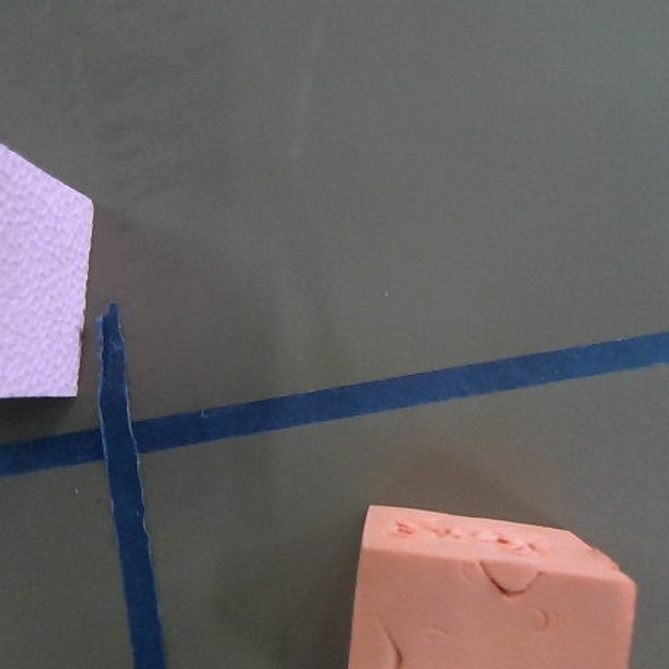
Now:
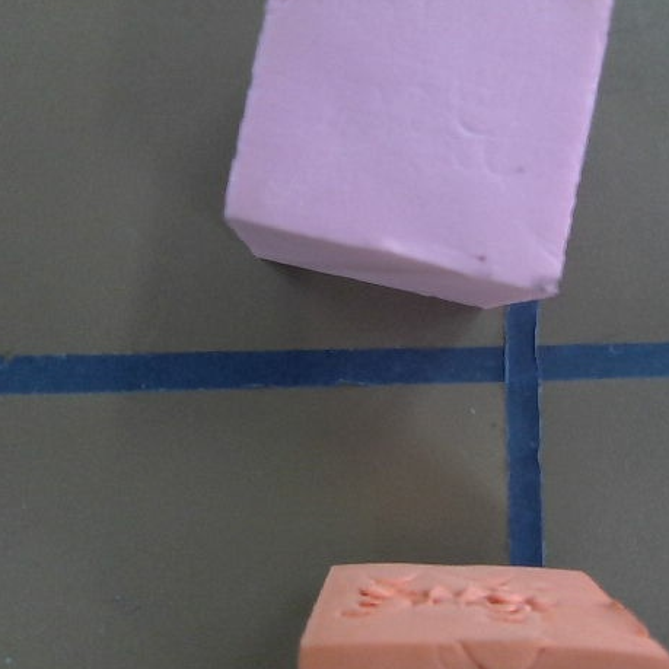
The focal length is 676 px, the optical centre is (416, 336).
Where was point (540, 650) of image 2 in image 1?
moved
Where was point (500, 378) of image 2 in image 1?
[100, 457]
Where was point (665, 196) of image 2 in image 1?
[237, 268]
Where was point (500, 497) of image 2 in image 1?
[113, 566]
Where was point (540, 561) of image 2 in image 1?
[159, 622]
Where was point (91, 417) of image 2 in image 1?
out of view
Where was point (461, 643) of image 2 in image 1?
moved
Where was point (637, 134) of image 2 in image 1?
[203, 218]
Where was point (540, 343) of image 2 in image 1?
[134, 419]
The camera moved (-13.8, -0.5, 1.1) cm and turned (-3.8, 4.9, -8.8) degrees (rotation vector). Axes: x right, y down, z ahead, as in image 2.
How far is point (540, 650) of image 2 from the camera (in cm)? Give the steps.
Match in image 1: it moved, so can't triangulate
Depth ≈ 11.0 cm
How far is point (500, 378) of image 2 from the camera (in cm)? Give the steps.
Match in image 1: (100, 457)
Lens distortion: small
With the camera's turn undone = (100, 457) rotated by (3.8, -4.9, 8.8) degrees = (17, 360)
Parallax in x = 17 − 500 = -483 px
Pixels from centre = 17 − 416 = -399 px
Depth = (focal length × move right − pixels from centre × move ahead) ÷ parallax = (676 × (-13.8) − (-399) × 1.1) ÷ (-483) = (-9328.8 − (-438.9)) ÷ (-483) = -8889.9 ÷ (-483) = 18.4 cm
